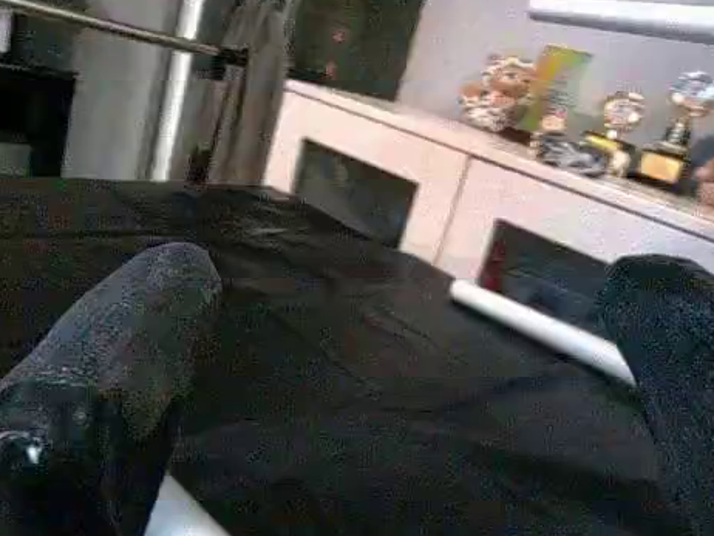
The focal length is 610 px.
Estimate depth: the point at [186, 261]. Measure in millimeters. 89 millimeters
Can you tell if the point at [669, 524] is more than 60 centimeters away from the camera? no
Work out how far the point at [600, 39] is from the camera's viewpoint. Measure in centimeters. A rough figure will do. 84 centimeters
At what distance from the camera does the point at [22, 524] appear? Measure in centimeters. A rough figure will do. 5 centimeters
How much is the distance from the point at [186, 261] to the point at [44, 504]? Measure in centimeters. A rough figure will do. 4 centimeters
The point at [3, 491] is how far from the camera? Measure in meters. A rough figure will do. 0.05 meters
